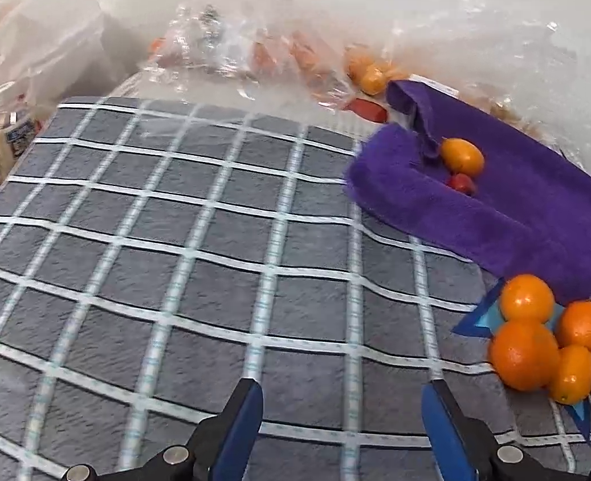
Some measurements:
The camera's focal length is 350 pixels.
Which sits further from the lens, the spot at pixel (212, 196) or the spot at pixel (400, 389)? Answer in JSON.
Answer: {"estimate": "spot at pixel (212, 196)"}
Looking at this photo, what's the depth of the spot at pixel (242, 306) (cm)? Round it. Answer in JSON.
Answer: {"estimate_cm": 16}
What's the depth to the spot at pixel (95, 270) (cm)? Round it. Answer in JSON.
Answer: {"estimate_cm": 16}
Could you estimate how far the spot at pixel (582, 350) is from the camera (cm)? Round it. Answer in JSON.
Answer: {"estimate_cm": 14}
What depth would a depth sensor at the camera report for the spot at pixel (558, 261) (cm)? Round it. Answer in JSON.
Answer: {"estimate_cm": 18}
